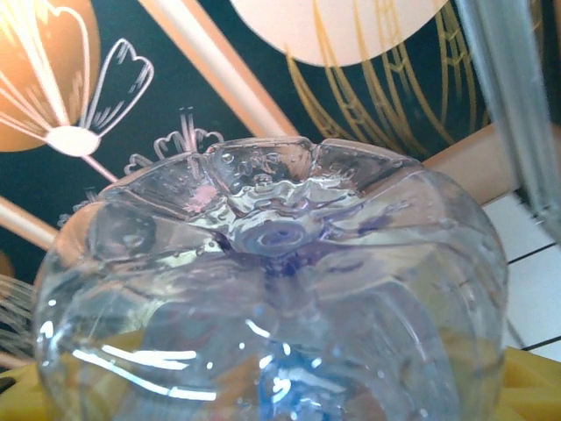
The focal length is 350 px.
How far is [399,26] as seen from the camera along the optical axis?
1.167 feet

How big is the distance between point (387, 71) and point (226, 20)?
0.181 meters

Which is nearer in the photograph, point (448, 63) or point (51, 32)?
point (51, 32)

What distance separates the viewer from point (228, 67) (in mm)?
366

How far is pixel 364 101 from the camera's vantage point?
15.95 inches

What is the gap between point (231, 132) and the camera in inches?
16.26

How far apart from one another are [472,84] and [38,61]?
0.472 metres

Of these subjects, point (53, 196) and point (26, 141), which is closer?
point (26, 141)

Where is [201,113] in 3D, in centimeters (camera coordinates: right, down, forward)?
(-9.0, -11.5, 39.5)

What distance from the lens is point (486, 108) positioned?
0.426 m

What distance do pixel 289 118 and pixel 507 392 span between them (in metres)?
0.378

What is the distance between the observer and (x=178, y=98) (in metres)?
0.381

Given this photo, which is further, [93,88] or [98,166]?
[98,166]

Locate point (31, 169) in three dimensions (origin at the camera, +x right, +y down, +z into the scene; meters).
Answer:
(-0.303, -0.054, 0.418)

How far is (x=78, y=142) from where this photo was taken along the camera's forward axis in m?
0.402

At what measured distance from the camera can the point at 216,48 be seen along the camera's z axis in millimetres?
352

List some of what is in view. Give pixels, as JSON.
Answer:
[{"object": "clear bottle", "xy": [273, 263]}]
